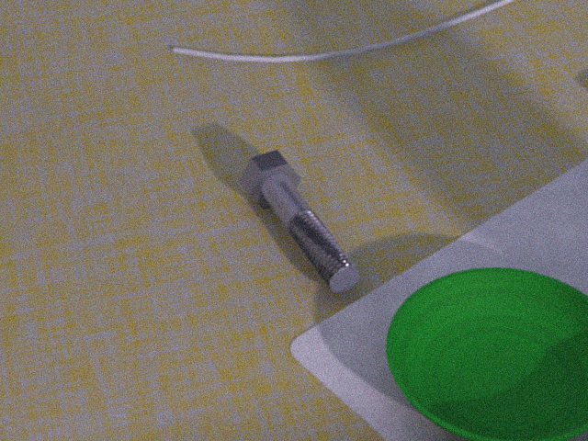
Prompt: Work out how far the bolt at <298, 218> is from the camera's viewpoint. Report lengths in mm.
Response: 745

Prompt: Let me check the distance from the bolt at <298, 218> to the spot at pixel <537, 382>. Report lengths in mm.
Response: 174

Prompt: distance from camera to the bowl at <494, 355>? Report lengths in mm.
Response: 683

